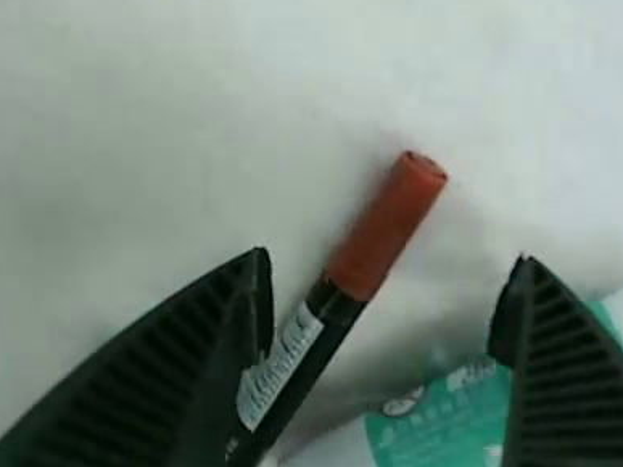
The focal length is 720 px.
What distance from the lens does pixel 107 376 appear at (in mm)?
102

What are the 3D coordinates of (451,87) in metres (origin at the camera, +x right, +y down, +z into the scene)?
(0.026, -0.027, 0.135)

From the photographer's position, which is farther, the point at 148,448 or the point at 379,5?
the point at 379,5

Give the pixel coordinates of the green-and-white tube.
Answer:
(424, 448)

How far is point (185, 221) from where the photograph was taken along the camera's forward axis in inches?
5.79

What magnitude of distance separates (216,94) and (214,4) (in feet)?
0.054

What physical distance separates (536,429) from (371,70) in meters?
0.071

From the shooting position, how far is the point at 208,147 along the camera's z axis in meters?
0.140

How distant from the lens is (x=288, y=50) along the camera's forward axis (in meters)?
0.133

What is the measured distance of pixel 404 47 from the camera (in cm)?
13.2

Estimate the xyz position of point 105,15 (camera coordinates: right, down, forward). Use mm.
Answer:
(-38, -40, 131)

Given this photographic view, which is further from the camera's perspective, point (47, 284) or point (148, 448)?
point (47, 284)

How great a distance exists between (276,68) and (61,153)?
0.046 m

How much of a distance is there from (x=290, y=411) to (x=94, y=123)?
2.92 inches

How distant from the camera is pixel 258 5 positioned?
130 mm

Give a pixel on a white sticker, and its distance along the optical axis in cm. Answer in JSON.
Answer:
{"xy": [272, 379], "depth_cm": 15.7}

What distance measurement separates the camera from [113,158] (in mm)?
142

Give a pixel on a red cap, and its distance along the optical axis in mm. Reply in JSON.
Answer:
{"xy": [387, 226], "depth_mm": 141}

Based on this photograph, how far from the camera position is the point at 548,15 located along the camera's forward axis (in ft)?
0.422

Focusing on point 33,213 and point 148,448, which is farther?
point 33,213
